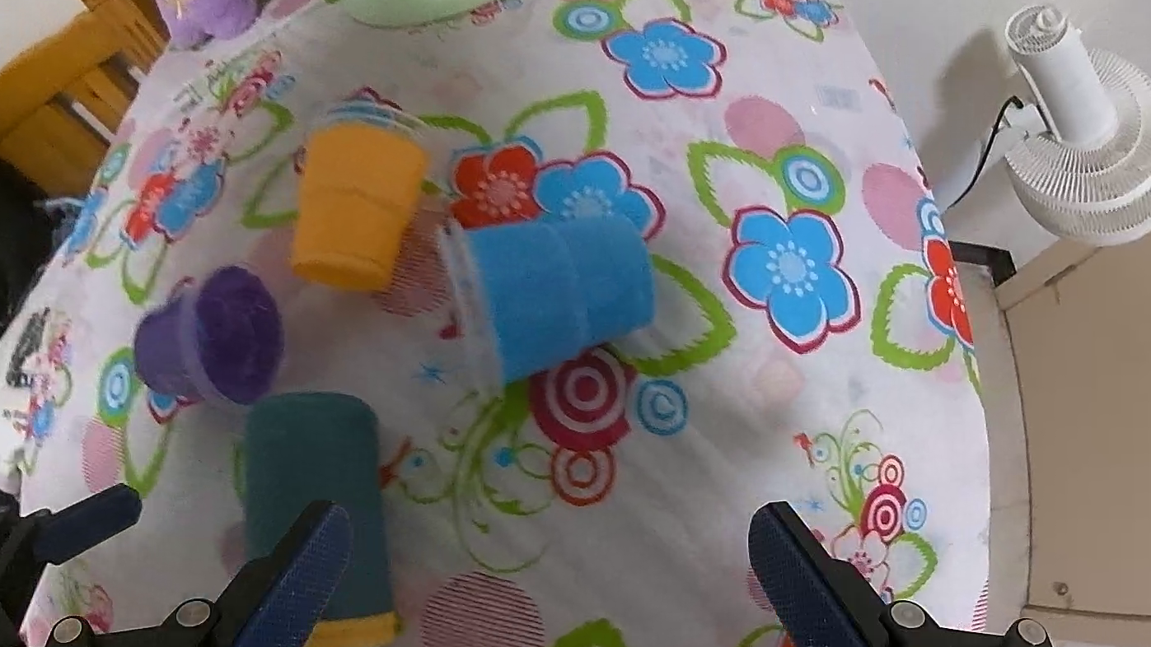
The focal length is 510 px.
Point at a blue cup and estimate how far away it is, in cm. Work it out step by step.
Pixel: (544, 294)
Endpoints: (537, 221), (570, 359)
Size in the image = √((570 - 537)² + (359 - 221)²) = 142 px
True size ≈ 5.7 cm
Distance = focal length × true size / size in the image = 510 × 5.7 / 142 = 20.5 cm
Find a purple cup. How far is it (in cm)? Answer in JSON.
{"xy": [214, 346], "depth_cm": 21.3}
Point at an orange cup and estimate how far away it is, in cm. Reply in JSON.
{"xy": [361, 186], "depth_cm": 21.4}
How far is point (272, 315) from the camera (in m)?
0.251
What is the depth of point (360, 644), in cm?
17.9
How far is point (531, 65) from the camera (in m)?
0.298
